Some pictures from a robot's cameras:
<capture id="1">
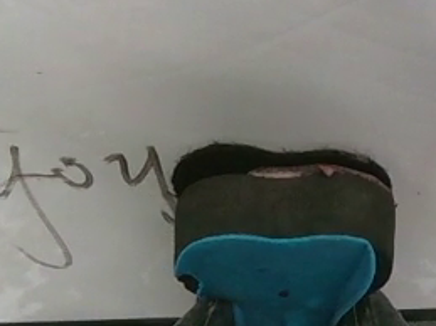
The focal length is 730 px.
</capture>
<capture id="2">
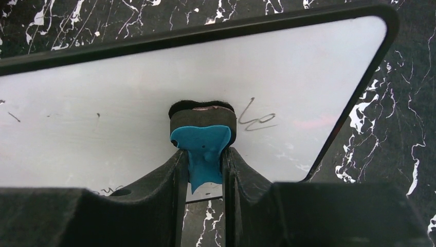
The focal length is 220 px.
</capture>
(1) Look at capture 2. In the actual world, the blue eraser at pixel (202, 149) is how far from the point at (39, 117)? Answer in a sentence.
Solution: From the blue eraser at pixel (202, 149) to the point at (39, 117) it is 9.2cm.
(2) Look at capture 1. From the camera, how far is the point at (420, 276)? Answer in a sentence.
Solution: Looking through the camera, the point at (420, 276) is about 16.3cm away.
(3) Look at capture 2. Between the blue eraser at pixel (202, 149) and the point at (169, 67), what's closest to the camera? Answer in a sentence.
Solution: From the camera's viewpoint, the closer of the blue eraser at pixel (202, 149) and the point at (169, 67) is the point at (169, 67).
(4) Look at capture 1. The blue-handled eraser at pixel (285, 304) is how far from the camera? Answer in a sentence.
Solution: The z-distance from the camera to the blue-handled eraser at pixel (285, 304) is 12.5cm.
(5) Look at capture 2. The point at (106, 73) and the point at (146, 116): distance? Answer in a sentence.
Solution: Between the point at (106, 73) and the point at (146, 116), the distance is 3.5cm.
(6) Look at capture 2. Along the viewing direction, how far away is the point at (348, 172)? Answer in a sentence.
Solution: Along the camera's viewing axis, the point at (348, 172) is 28.7cm out.
